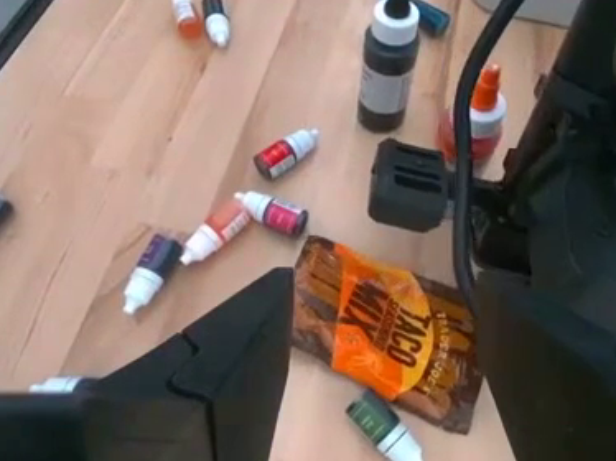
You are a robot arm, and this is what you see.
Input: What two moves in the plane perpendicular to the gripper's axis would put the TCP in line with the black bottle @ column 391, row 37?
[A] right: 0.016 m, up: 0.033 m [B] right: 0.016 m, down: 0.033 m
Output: A
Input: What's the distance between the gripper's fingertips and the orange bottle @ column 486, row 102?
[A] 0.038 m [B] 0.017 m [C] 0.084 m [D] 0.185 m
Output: D
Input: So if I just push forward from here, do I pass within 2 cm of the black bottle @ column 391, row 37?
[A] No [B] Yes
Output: A
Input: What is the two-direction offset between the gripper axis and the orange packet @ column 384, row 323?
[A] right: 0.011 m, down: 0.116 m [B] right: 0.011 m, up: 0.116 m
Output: A
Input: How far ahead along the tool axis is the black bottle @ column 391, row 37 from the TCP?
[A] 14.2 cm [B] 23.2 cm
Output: B
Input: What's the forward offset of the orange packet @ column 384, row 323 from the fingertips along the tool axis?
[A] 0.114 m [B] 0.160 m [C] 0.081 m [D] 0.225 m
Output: B
